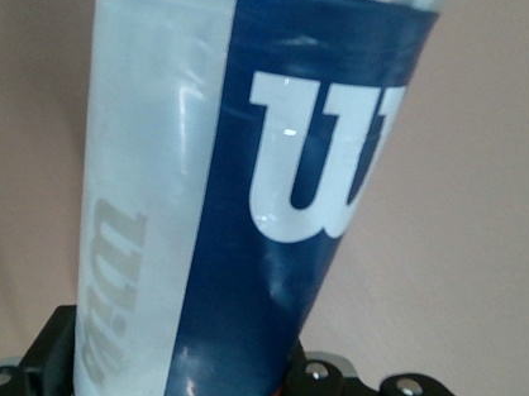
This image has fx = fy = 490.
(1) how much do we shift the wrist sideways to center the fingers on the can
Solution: Right by 1.8 centimeters.
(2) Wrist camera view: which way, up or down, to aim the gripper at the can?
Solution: Up.
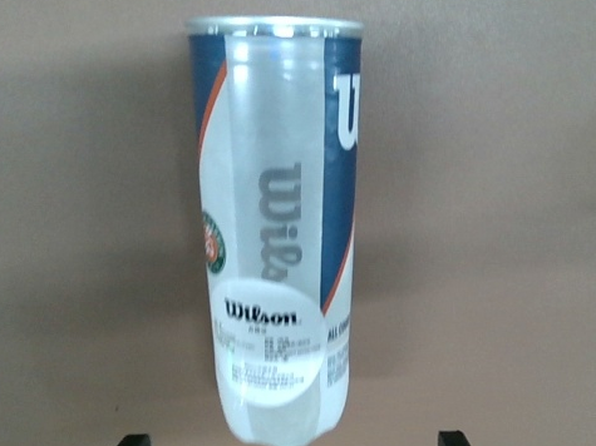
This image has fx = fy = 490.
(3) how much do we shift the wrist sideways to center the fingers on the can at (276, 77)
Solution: Left by 0.8 centimeters.
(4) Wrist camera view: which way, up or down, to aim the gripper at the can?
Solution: Up.
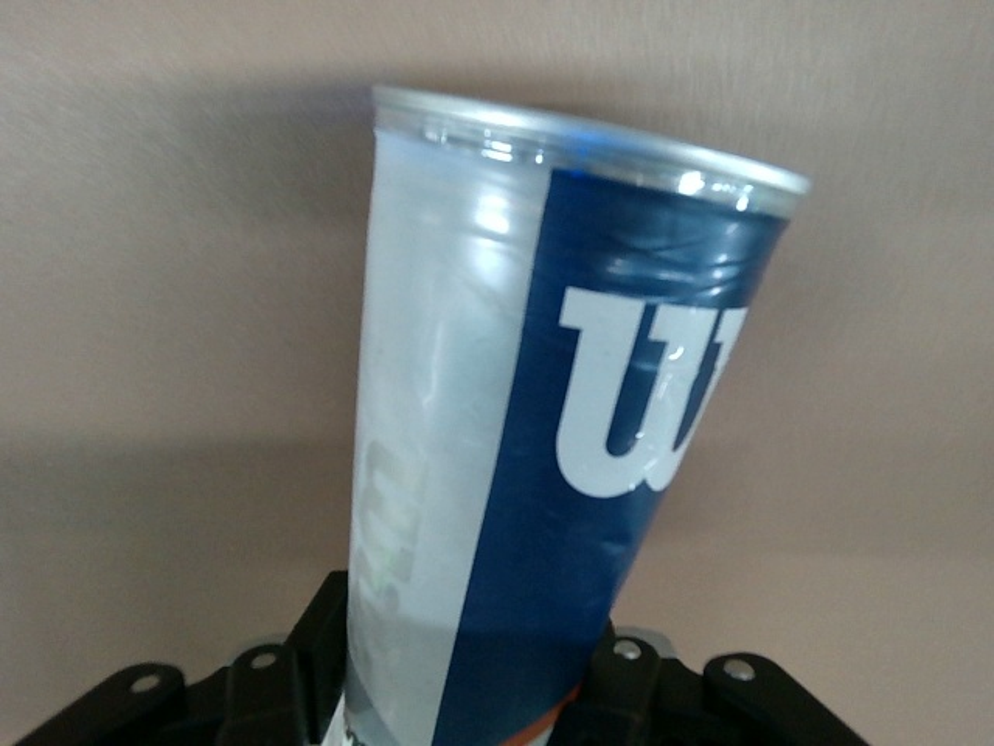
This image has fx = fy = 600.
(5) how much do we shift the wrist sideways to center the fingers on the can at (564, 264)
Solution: Right by 1.9 centimeters.
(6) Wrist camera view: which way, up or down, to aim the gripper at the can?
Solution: Up.
